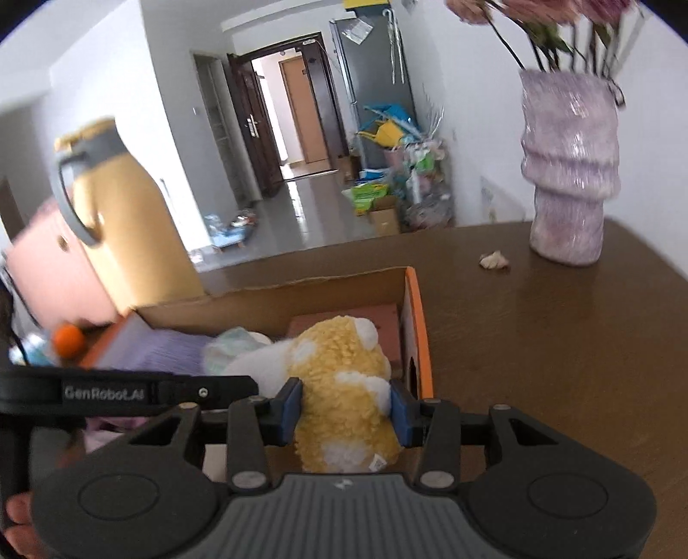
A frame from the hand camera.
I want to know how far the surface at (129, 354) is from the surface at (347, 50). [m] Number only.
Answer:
2.857
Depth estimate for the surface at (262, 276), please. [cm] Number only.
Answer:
46.4
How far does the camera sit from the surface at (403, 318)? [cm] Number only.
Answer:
27.7
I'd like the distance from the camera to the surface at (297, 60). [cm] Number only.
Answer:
355.8
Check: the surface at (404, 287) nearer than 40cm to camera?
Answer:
Yes
